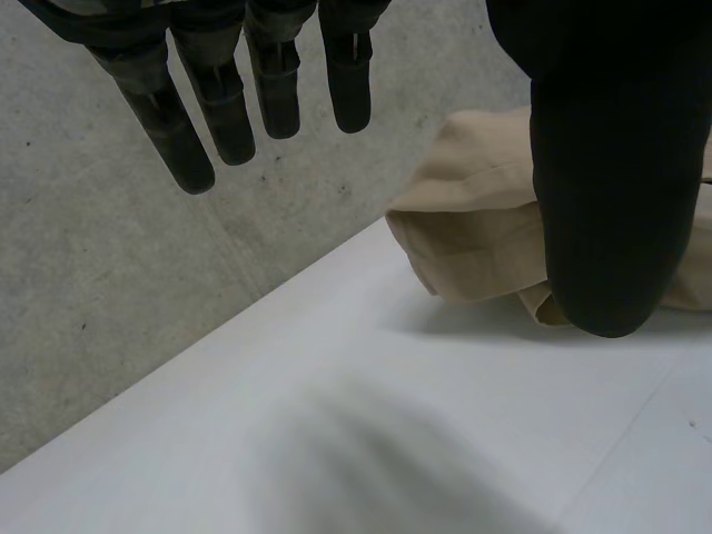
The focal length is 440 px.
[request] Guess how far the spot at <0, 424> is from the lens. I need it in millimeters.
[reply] 520 mm.
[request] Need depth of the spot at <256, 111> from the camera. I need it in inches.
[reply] 25.3 in.
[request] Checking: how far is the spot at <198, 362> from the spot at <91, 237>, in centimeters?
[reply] 21.1 cm.
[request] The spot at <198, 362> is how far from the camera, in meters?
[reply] 0.544 m.
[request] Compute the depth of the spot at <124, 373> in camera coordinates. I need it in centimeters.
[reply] 58.2 cm.
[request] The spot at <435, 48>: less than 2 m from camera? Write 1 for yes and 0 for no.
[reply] 1
